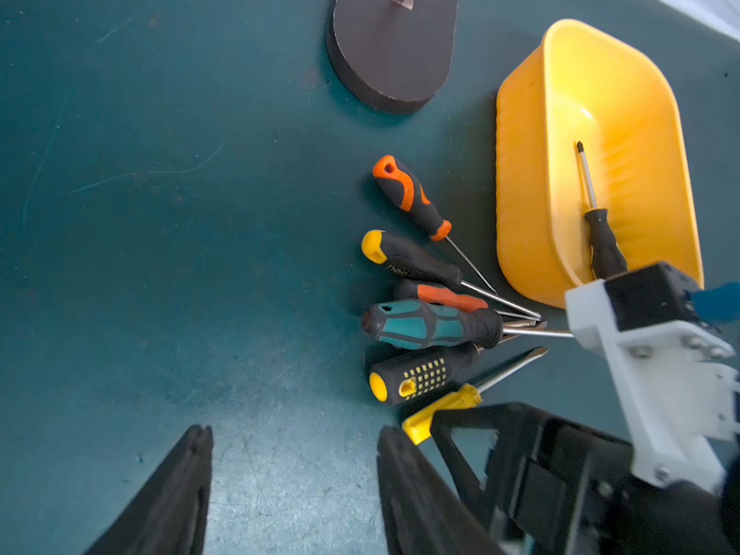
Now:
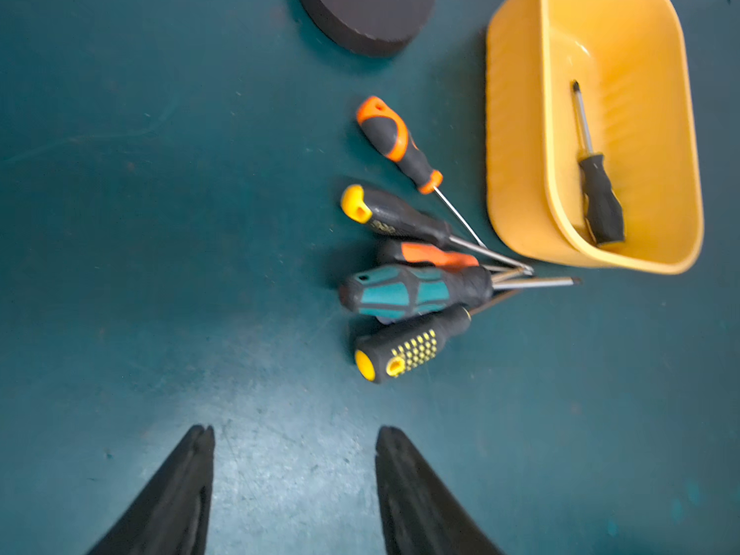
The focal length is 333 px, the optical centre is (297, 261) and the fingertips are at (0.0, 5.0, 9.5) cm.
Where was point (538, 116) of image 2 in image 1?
[543, 174]
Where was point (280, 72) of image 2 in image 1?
[311, 124]
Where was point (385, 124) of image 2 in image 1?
[394, 184]
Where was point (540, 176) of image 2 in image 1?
[546, 227]
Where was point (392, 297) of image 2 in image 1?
[410, 330]
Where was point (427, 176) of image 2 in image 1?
[437, 226]
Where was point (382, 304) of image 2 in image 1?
[401, 335]
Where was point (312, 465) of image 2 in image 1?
[326, 487]
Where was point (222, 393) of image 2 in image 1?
[246, 409]
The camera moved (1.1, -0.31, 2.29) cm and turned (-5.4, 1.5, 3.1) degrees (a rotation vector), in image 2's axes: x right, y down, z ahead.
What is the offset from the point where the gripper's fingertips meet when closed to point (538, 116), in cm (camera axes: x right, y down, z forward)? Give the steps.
In image 1: (543, 174)
Lens distortion: small, but non-square pixels can throw off triangulation
Estimated depth ≈ 23.0 cm
Right of the camera ≈ 16.7 cm
Down from the camera ≈ -9.4 cm
Offset = (right, down, depth) - fingertips = (16.7, -9.4, 23.0) - (0.0, 5.0, 9.5) = (16.7, -14.4, 13.5) cm
Between the fingers? no
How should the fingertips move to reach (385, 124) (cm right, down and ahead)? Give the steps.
In image 1: (394, 184)
Lens distortion: small, but non-square pixels can throw off triangulation
Estimated depth ≈ 23.5 cm
Right of the camera ≈ 6.2 cm
Down from the camera ≈ -9.0 cm
Offset = (right, down, depth) - fingertips = (6.2, -9.0, 23.5) - (0.0, 5.0, 9.5) = (6.2, -14.0, 14.0) cm
Between the fingers? no
